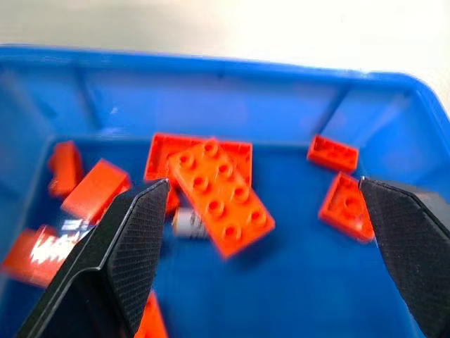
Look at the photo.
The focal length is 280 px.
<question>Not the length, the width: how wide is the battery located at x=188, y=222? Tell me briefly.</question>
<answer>The width of the battery located at x=188, y=222 is 16 millimeters.</answer>
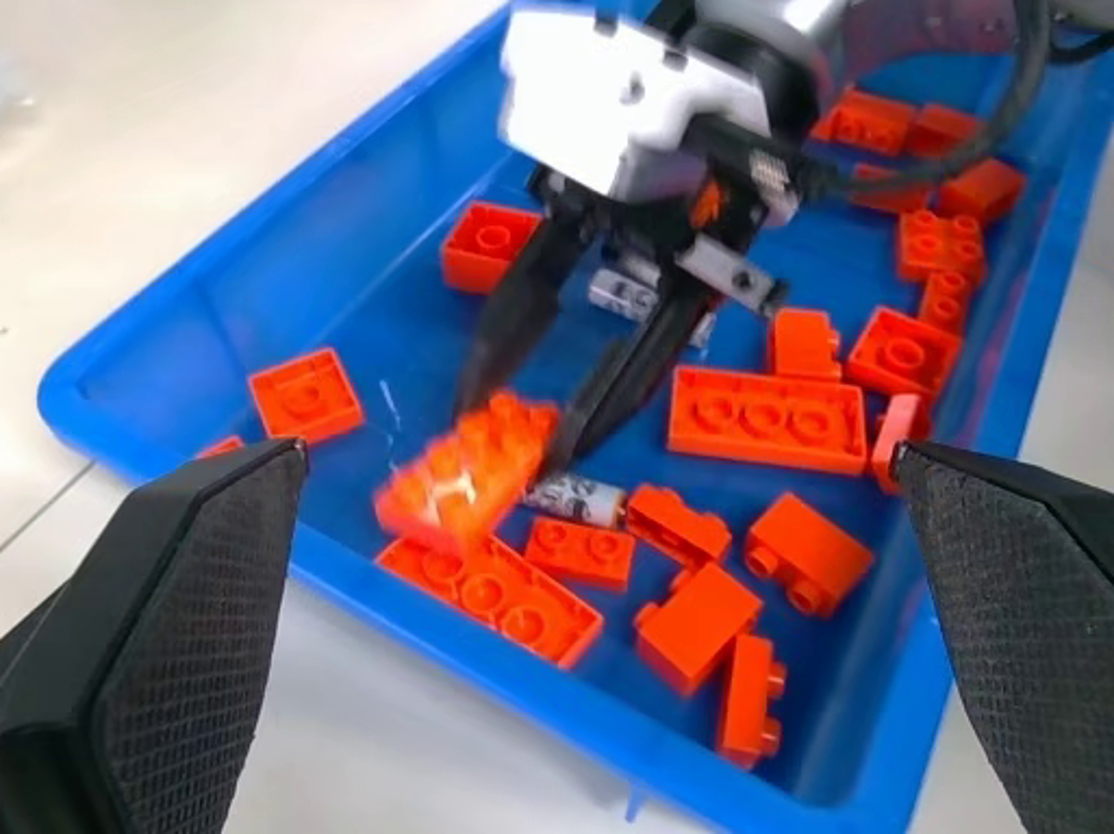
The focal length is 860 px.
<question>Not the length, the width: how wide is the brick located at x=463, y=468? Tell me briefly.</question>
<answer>The width of the brick located at x=463, y=468 is 29 millimeters.</answer>
